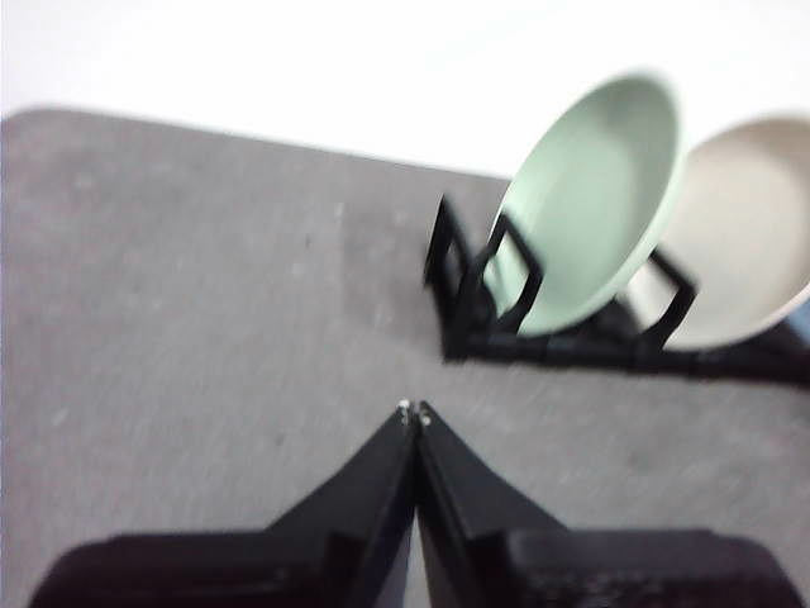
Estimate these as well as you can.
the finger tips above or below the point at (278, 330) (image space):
below
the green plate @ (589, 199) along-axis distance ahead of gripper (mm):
338
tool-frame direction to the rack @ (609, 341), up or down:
down
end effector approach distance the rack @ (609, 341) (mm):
298
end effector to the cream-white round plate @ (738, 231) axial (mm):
344
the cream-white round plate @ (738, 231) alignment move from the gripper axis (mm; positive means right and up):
(262, -36)
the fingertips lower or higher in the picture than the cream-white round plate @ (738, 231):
lower
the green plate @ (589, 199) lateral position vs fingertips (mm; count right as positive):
137
